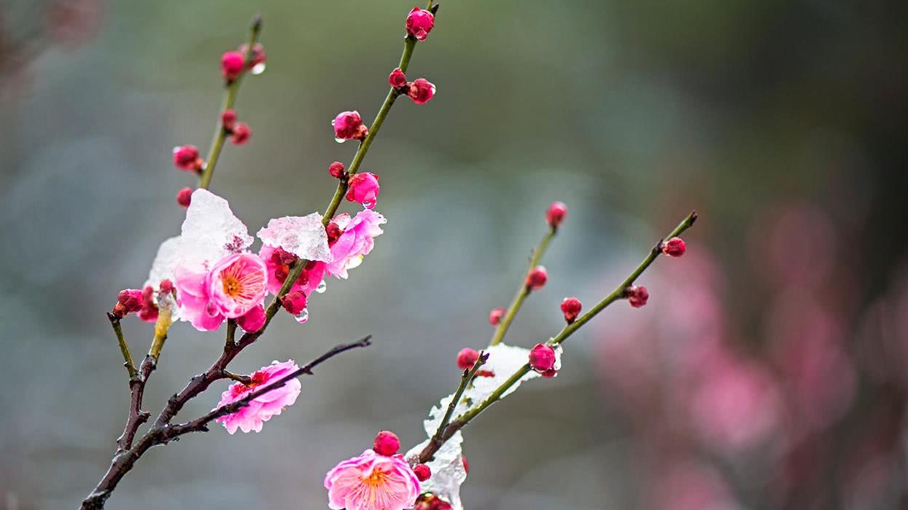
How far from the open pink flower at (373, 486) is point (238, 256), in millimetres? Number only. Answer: 65
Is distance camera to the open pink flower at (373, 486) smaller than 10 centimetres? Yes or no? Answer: No.
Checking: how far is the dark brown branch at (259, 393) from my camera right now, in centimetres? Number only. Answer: 19.3
